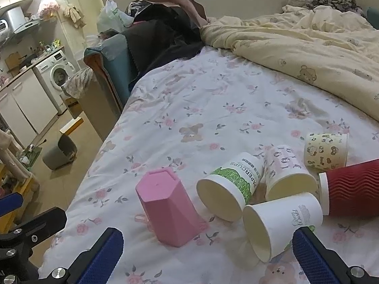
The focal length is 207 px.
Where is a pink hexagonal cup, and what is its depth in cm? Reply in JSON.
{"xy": [169, 209], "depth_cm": 21.8}
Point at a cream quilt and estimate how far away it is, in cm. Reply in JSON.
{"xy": [367, 58], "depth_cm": 41.5}
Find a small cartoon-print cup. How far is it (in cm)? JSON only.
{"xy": [327, 150], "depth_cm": 26.9}
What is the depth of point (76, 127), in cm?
171.3
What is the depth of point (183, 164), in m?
0.370
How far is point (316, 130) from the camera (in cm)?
36.6
